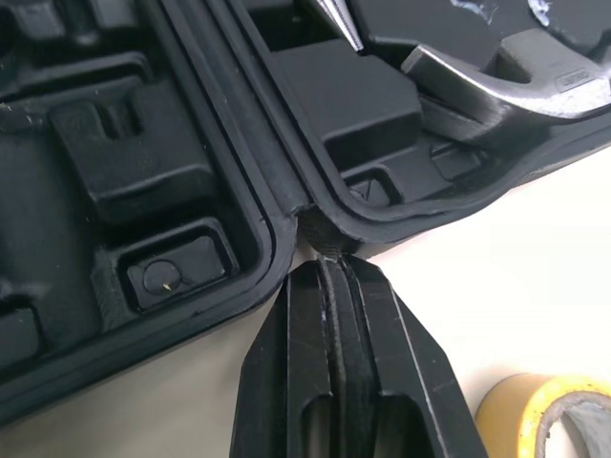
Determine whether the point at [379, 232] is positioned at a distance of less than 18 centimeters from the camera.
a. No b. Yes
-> b. Yes
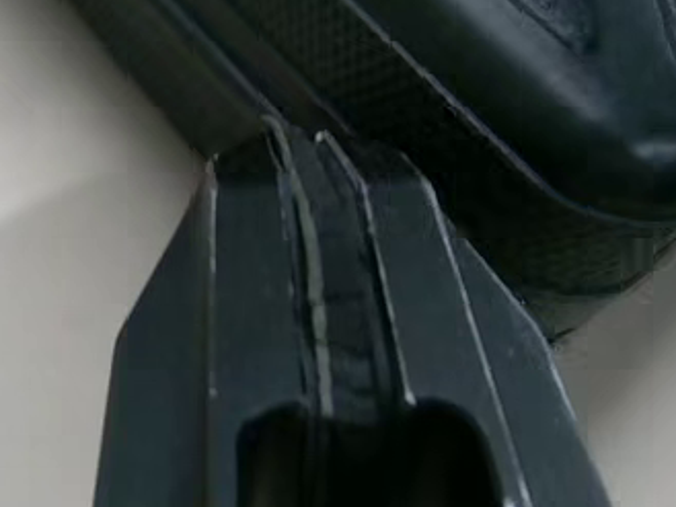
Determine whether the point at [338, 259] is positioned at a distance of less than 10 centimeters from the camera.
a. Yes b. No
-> a. Yes
